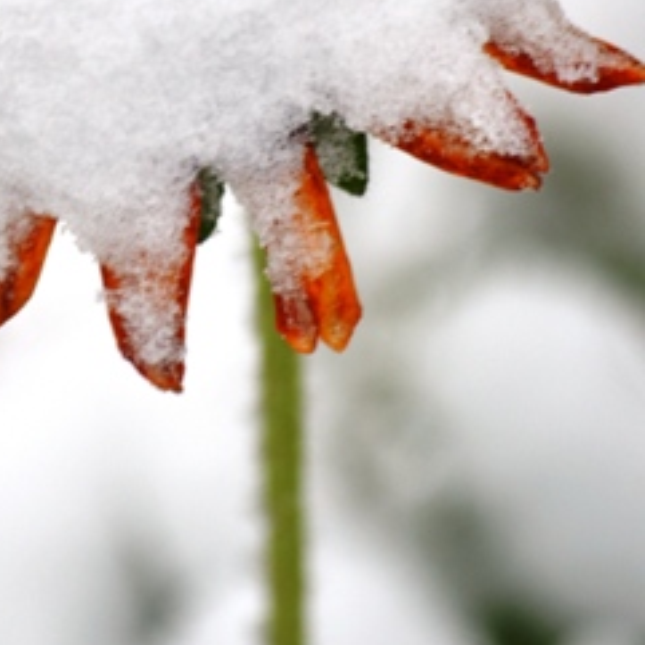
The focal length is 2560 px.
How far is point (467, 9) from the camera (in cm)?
19.2
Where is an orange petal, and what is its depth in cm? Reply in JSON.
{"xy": [303, 255], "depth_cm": 18.8}
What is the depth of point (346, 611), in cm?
32.8
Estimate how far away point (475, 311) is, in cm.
34.4
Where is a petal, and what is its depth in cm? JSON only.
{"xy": [156, 303], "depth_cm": 18.7}
